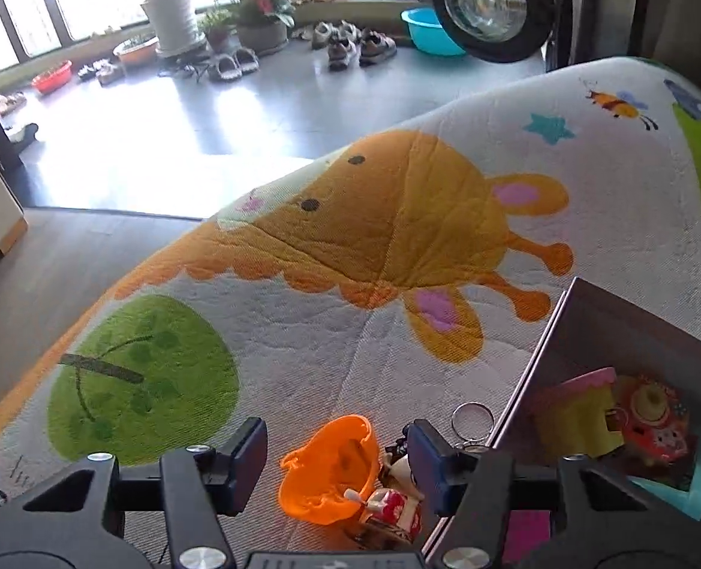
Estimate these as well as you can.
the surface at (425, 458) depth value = 102 mm.
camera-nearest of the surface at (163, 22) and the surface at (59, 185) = The surface at (59, 185).
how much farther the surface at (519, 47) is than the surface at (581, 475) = 1276 mm.
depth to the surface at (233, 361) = 274 mm.
